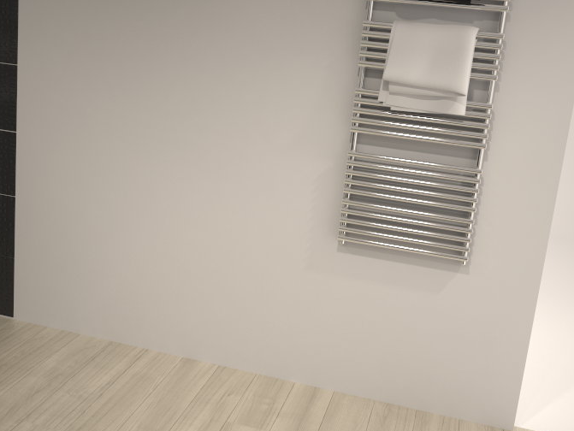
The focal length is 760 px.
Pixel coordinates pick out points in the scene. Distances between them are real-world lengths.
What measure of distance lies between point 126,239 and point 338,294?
2.95ft

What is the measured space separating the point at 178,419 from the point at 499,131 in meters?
1.51

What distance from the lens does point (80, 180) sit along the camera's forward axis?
3095 millimetres

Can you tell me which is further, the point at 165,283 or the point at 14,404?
the point at 165,283

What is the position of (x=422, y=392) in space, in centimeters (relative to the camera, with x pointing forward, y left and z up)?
(295, -51, -67)

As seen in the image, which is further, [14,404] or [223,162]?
[223,162]

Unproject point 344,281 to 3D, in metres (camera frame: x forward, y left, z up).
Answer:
(2.92, -0.22, -0.25)

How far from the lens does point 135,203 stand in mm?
3057

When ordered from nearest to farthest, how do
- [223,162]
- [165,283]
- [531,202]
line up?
[531,202] → [223,162] → [165,283]

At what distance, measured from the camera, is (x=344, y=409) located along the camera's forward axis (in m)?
2.91

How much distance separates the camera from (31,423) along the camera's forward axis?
2.59 m

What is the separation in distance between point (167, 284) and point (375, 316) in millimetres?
856

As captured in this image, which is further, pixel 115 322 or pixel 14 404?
pixel 115 322

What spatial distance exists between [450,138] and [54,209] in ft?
5.40

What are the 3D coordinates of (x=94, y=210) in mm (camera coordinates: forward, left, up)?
(3112, 798, 19)

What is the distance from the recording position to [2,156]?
10.3 ft

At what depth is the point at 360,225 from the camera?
2848 mm

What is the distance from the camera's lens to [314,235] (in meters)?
2.90

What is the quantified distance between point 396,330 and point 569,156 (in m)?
3.13

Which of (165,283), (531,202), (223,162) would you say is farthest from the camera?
(165,283)

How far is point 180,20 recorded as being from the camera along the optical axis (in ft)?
9.26

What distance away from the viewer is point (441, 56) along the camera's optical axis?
2538 millimetres

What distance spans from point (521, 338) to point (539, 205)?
1.62 ft
